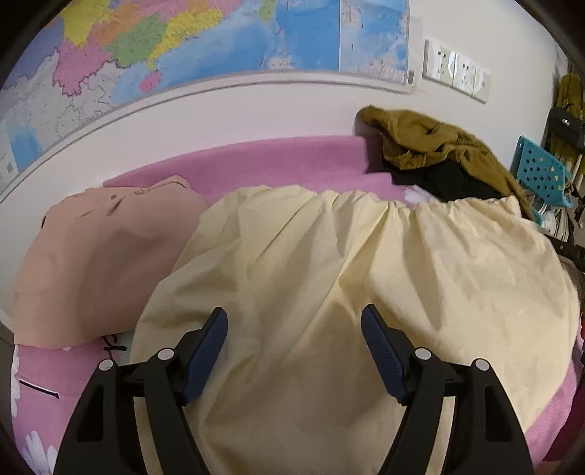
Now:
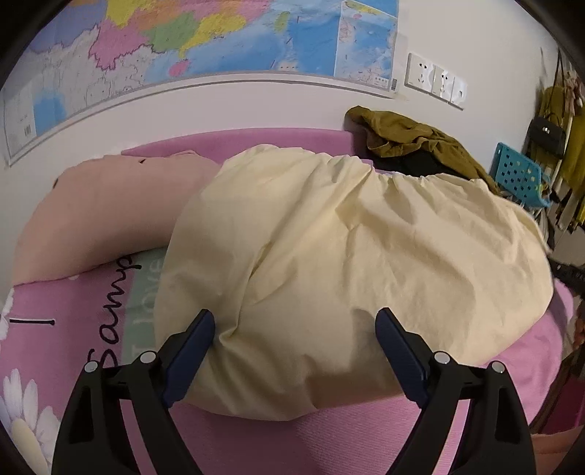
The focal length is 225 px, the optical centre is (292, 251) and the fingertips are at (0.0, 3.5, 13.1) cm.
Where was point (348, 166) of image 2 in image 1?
[357, 211]
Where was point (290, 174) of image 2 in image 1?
[287, 230]
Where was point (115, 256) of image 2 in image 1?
[102, 332]
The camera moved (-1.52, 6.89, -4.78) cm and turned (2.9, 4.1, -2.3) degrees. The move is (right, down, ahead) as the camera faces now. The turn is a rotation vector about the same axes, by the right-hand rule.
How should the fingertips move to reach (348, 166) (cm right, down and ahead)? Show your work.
Match in image 1: (357, 211)
Lens distortion: too large to triangulate
Estimated depth ≈ 20.8 cm
Right of the camera ≈ 5.6 cm
Down from the camera ≈ -8.5 cm
Offset = (right, down, depth) - fingertips = (5.6, -8.5, 20.8) - (0.0, 3.5, 13.1) = (5.6, -12.0, 7.7) cm
Between the fingers? no
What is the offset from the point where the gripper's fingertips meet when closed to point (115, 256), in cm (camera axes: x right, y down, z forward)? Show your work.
Match in image 1: (102, 332)
Lens distortion: too large to triangulate
Estimated depth ≈ 16.2 cm
Right of the camera ≈ -16.5 cm
Down from the camera ≈ 0.5 cm
Offset = (right, down, depth) - fingertips = (-16.5, 0.5, 16.2) - (0.0, 3.5, 13.1) = (-16.5, -3.0, 3.1) cm
Between the fingers? no
